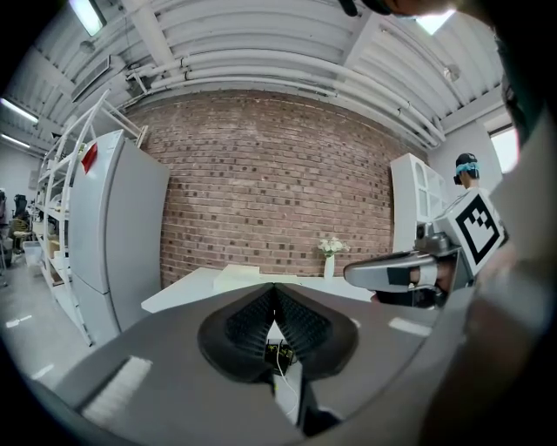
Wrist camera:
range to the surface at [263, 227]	101.1 centimeters.
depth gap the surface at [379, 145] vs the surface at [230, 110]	17.2 centimeters.
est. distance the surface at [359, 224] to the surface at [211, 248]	130.6 centimeters.
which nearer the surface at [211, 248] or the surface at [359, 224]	The surface at [211, 248].
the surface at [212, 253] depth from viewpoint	95.9 centimeters.
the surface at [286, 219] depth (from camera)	103.4 centimeters.
